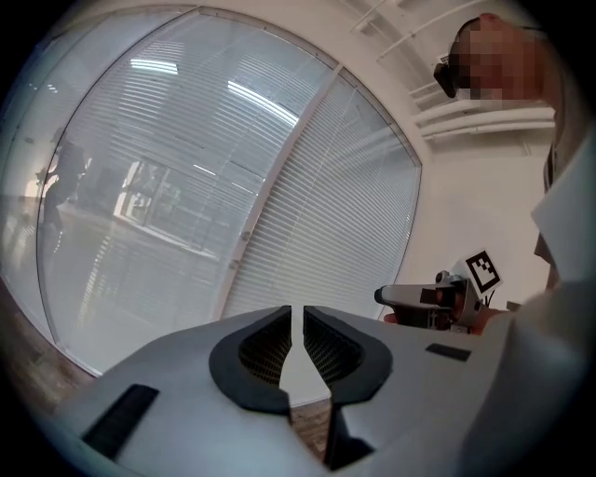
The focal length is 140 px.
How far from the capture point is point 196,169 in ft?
1.271

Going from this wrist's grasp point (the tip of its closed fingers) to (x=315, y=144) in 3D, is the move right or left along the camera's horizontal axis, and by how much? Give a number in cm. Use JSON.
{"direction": "right", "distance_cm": 6.7}

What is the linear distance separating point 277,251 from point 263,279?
129 millimetres

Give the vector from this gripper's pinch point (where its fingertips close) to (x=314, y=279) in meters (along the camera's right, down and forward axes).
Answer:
(0.065, 0.141, 0.543)

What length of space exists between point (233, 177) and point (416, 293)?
56.3cm

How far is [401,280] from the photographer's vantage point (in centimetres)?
102.1

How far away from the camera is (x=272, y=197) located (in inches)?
20.79

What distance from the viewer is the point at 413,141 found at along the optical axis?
0.940 m

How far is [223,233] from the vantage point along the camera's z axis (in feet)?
1.485

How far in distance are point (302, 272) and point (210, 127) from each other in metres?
0.692

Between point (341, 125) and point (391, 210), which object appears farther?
point (391, 210)

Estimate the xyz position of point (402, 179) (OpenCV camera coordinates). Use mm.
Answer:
(806, -467, 900)

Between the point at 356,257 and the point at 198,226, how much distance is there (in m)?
0.758

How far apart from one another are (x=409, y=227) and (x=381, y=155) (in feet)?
2.087

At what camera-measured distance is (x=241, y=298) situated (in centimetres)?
51.5

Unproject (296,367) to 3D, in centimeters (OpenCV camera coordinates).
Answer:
(-1.4, 76.8, 67.0)

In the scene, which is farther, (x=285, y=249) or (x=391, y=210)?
(x=391, y=210)

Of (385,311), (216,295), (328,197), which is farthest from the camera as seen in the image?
(385,311)

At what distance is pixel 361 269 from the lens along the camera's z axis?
2.594ft

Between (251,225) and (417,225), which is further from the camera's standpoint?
(417,225)

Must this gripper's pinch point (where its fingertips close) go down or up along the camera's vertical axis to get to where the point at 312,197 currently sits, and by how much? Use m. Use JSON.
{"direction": "up", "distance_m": 0.235}

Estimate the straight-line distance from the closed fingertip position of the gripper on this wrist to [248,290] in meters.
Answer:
0.488

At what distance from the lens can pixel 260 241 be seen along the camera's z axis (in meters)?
0.528

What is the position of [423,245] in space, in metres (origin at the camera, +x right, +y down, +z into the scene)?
(1.172, 0.059, 1.074)

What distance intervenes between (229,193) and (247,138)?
0.223 metres

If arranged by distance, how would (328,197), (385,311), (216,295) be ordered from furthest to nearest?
(385,311) → (328,197) → (216,295)

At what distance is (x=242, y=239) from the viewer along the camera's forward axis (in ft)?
1.564
